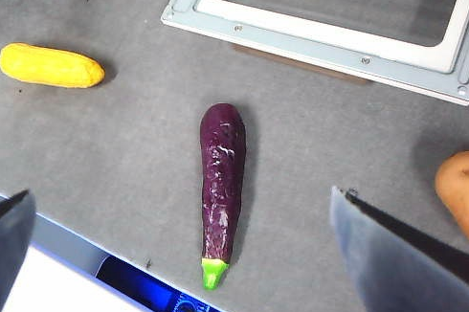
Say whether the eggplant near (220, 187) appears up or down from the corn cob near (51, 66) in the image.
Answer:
down
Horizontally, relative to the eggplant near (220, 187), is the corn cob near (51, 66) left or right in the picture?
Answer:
left
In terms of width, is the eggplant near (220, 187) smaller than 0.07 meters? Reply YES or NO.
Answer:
YES
